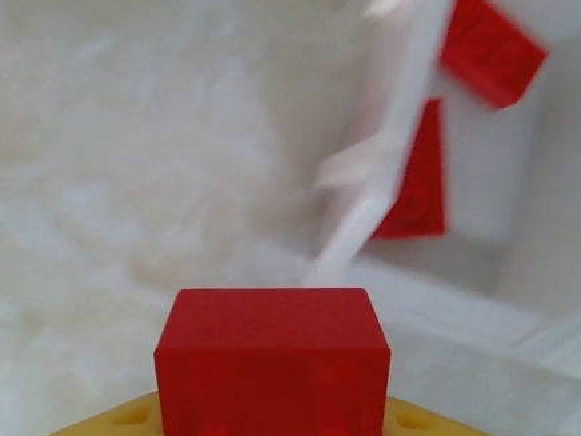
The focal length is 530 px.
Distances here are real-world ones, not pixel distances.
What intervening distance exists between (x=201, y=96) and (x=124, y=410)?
186 mm

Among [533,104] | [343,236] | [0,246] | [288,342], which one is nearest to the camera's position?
[288,342]

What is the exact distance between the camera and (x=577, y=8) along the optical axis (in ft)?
0.850

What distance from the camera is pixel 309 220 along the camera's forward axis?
25.5cm

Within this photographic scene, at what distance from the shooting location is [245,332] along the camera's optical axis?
7.2 centimetres

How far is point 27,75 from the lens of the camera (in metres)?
0.226

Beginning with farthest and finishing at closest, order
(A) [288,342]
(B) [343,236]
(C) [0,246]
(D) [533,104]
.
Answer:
(D) [533,104], (C) [0,246], (B) [343,236], (A) [288,342]

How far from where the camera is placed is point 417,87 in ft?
0.612

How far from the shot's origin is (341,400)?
0.225 feet

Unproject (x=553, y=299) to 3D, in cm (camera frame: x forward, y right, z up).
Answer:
(23.4, 11.6, -3.6)

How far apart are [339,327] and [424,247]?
0.668 ft

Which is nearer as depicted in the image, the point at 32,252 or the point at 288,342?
the point at 288,342

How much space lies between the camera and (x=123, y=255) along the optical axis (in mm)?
233

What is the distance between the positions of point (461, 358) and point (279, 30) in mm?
189

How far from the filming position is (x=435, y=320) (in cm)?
23.1

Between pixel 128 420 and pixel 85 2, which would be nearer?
pixel 128 420

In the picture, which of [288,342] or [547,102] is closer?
[288,342]

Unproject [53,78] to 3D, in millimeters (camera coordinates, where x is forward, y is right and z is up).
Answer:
(229, -105, 62)

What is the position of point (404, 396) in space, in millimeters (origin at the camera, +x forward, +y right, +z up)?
(264, 58, -90)

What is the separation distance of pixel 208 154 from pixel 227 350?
186 mm

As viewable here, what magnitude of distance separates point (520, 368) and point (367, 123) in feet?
0.517

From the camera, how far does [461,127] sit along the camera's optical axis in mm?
275

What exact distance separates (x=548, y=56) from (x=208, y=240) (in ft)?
0.674
